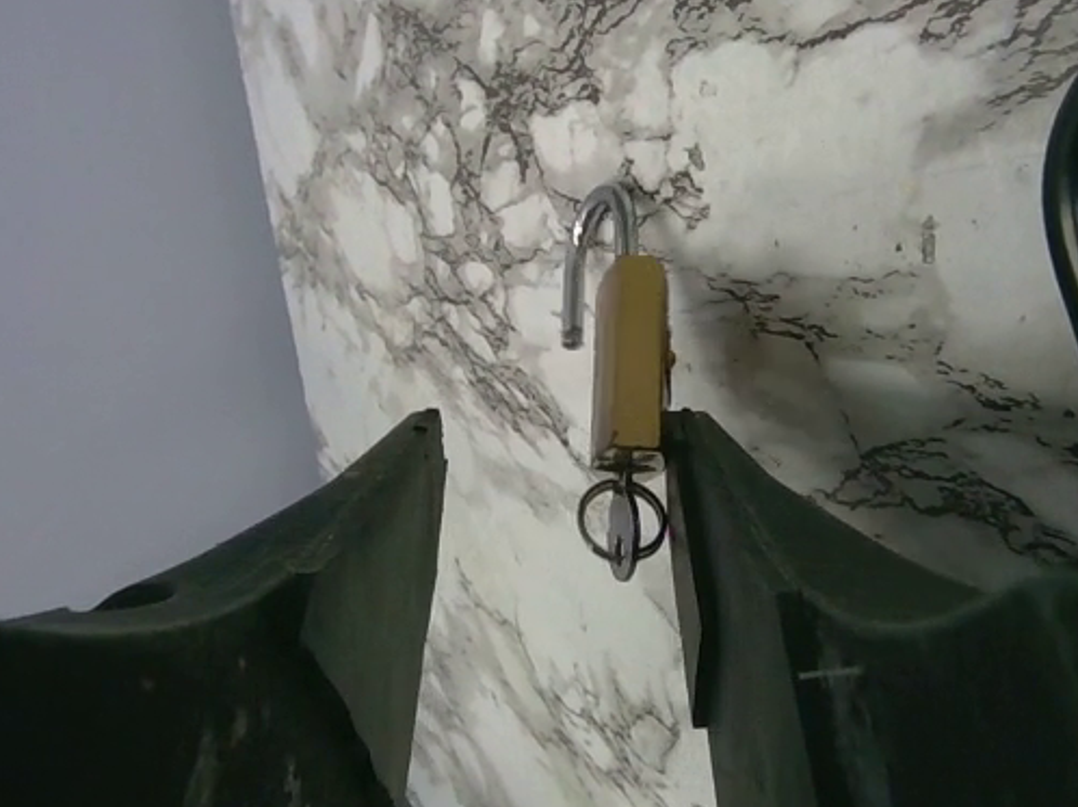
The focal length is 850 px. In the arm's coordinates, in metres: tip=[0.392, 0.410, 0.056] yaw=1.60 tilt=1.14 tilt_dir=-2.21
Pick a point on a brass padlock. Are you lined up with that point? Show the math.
Brass padlock: pixel (633, 353)
Going straight down, the gripper lands at: (596, 424)
Offset right in the image ≈ 0.003 m
Offset up in the image ≈ 0.013 m
Image right, in the arm's axes = (cos(yaw), sin(yaw)) = (cos(1.60), sin(1.60)) = (-0.029, 1.000)
Image up, in the arm's axes = (-sin(yaw), cos(yaw)) = (-1.000, -0.029)
Move = offset right · image right + offset up · image up = 0.003 · (-0.029, 1.000) + 0.013 · (-1.000, -0.029) = (-0.013, 0.003) m
Goal = tip + move = (0.392, 0.410) + (-0.013, 0.003) = (0.379, 0.413) m
Length of the move = √((-0.013)² + 0.003²) = 0.013 m
Lined up (within 0.02 m)? 0.013 < 0.02, so yes
